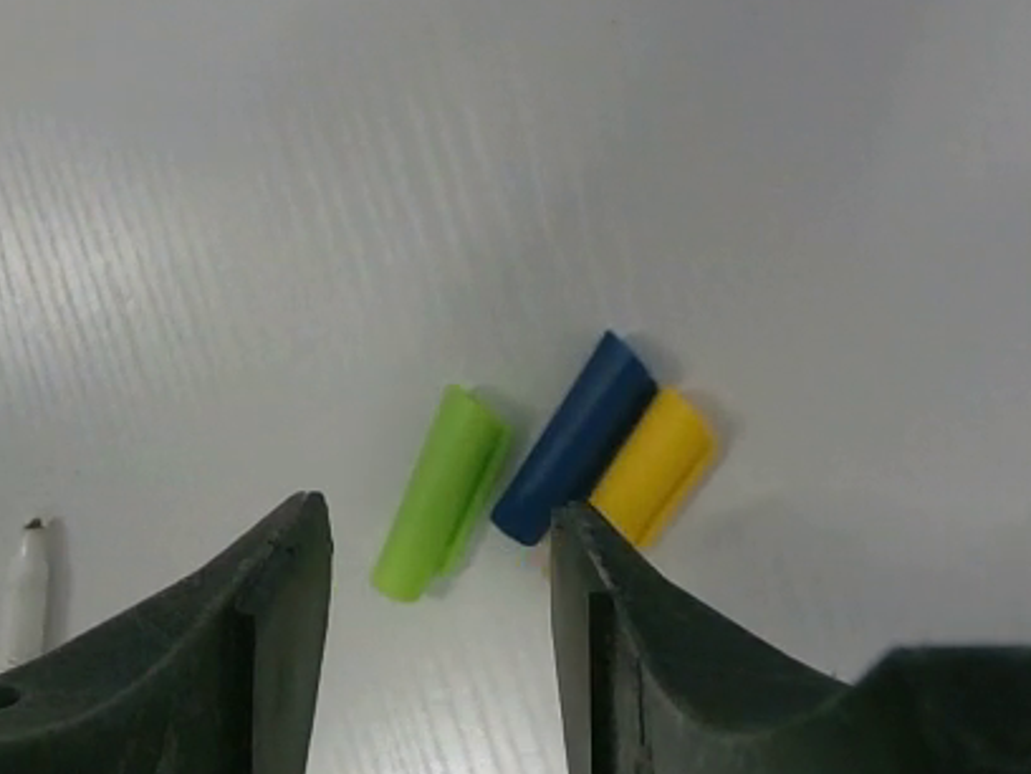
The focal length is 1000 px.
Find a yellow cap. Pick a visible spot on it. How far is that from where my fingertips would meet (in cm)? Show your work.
Where the fingertips would meet: pixel (458, 510), depth ≈ 14.9 cm
Yellow cap: pixel (670, 448), depth ≈ 17.9 cm
Forward = object depth - fingertip depth = 17.9 - 14.9 = 3.0 cm
Right of the fingertips ≈ 3.8 cm
Down from the fingertips ≈ -0.8 cm
Total distance = √(forward² + right² + down²) = √(3.0² + 3.8² + (-0.8)²) = 4.9 cm
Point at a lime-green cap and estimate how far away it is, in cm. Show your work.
Location: (468, 441)
Edges: (403, 599), (483, 405)
Size in pixels = √((483 - 403)² + (599 - 405)²) = 210 px
Physical size ≈ 4.1 cm
Distance from the camera = focal length · physical size / size in pixels = 1000 · 4.1 / 210 = 19.5 cm
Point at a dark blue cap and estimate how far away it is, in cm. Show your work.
Location: (602, 405)
Edges: (519, 539), (635, 355)
Size in pixels = √((635 - 519)² + (539 - 355)²) = 218 px
Physical size ≈ 4.1 cm
Distance from the camera = focal length · physical size / size in pixels = 1000 · 4.1 / 218 = 18.8 cm
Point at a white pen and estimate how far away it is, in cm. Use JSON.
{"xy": [24, 613], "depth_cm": 20.8}
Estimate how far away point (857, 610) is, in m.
0.182
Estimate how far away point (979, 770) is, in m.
0.032
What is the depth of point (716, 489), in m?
0.185
